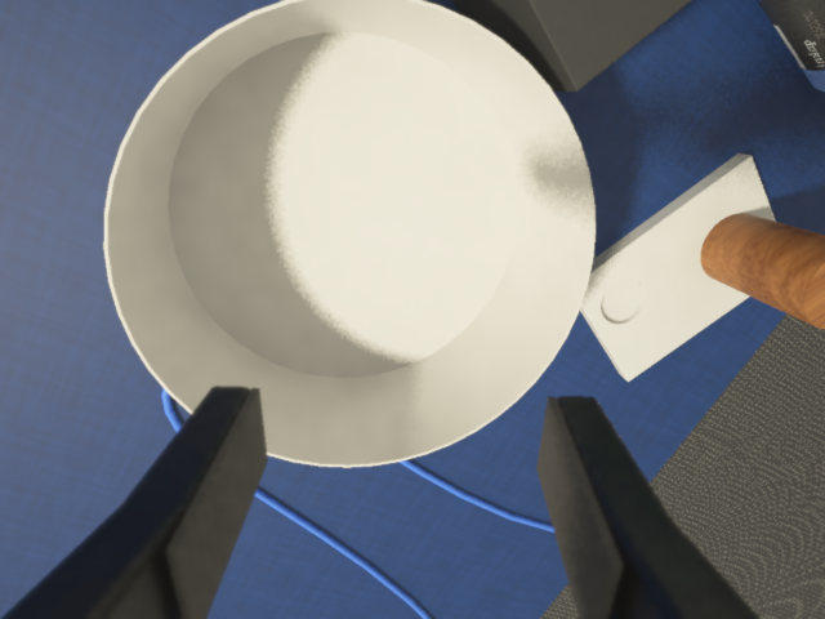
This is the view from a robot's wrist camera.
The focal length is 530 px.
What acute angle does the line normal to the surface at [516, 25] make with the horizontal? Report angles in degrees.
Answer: About 0°.
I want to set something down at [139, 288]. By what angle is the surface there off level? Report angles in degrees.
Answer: About 88°.
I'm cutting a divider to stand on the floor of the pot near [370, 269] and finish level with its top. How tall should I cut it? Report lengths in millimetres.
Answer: About 65 mm.
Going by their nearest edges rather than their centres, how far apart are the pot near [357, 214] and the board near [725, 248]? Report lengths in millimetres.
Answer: About 35 mm.
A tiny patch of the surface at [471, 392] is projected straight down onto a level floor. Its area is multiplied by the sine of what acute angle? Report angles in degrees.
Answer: About 3°.
